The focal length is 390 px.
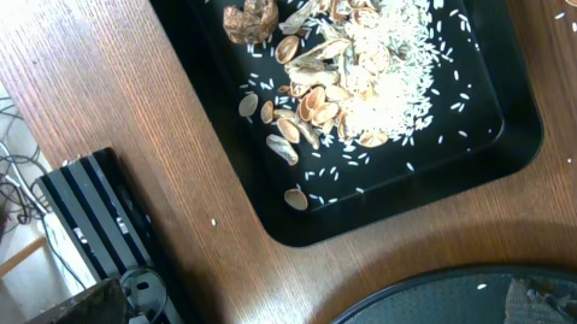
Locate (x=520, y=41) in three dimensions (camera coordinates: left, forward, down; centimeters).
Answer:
(-15.3, 24.5, -8.0)

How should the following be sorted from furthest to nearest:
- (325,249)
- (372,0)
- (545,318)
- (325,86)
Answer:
(325,249), (325,86), (372,0), (545,318)

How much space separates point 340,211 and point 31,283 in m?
1.437

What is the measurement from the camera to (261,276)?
33.1cm

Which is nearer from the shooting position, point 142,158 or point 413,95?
point 413,95

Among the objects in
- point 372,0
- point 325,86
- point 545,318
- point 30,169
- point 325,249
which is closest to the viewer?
point 545,318

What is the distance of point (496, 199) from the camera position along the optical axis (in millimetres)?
275

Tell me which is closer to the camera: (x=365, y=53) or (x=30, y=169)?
(x=365, y=53)

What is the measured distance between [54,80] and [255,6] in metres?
0.175

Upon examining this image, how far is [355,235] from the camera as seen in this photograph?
0.304m

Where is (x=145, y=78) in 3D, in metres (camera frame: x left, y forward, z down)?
(0.107, 0.303, -0.063)

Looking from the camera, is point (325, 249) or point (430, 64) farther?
point (325, 249)

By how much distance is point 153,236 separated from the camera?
0.335 metres

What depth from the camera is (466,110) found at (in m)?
0.262

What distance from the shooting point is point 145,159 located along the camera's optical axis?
0.322m

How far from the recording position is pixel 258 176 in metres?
0.292

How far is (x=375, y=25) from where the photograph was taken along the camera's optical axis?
258 millimetres

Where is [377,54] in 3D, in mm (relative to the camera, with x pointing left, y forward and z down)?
(-61, 262, -73)

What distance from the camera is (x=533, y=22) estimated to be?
240 mm

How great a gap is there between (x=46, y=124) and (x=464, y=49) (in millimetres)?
326

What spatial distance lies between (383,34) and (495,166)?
11.7 cm

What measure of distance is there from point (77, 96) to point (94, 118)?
21 millimetres

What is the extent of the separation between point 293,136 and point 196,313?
181mm
